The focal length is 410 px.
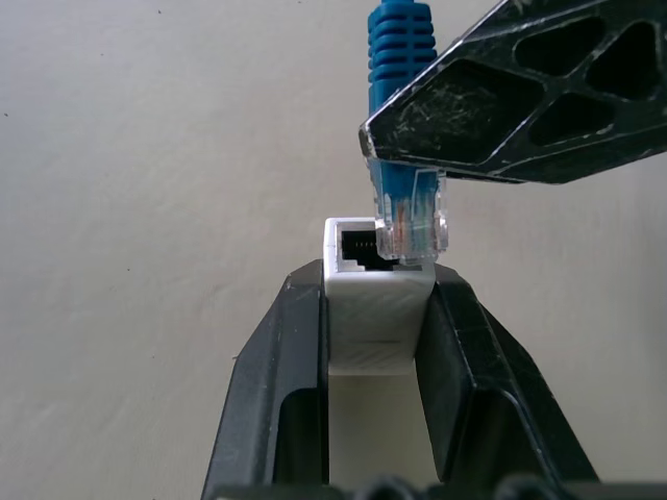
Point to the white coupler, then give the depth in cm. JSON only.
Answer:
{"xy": [373, 301], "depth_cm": 7.8}

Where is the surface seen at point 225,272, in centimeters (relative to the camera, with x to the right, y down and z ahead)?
(-2.8, 0.6, 10.8)

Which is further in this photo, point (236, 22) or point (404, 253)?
point (236, 22)

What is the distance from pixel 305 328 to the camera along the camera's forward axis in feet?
0.225

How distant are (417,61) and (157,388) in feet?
0.283

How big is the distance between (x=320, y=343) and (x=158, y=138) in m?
0.091

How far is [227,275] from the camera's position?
0.355 feet

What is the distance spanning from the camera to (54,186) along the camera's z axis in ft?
0.362

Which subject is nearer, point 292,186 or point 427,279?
point 427,279

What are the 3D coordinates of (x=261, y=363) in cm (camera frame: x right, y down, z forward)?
(-1.2, 1.8, 6.5)

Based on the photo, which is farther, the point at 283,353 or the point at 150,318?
the point at 150,318

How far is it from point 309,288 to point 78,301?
2.38 inches

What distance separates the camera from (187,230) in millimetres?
112

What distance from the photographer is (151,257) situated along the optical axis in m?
0.106

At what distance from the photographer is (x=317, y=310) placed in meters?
0.072

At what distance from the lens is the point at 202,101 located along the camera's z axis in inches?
5.29

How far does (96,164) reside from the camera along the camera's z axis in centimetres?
11.6

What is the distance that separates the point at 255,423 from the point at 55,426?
5.6cm
